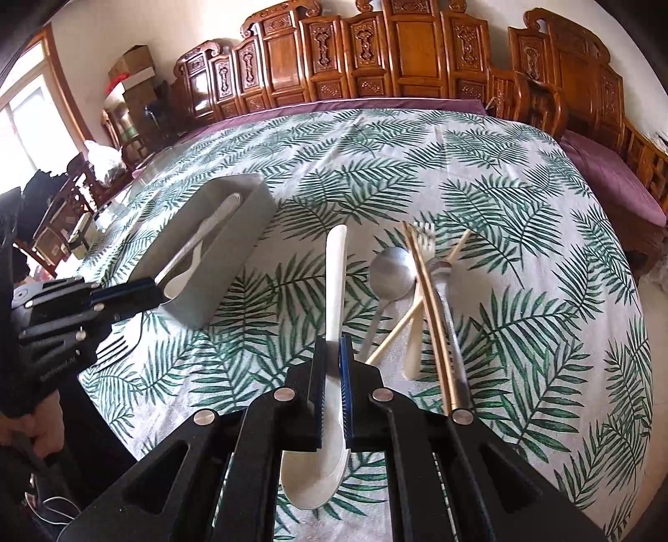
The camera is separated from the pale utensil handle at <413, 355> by 18.2 cm.
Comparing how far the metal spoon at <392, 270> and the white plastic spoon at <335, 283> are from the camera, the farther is the metal spoon.
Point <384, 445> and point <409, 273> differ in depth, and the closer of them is point <384, 445>.
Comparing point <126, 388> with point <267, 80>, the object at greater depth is point <267, 80>.
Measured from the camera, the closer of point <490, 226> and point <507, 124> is point <490, 226>.
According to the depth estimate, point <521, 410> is 13.9 cm from the camera.
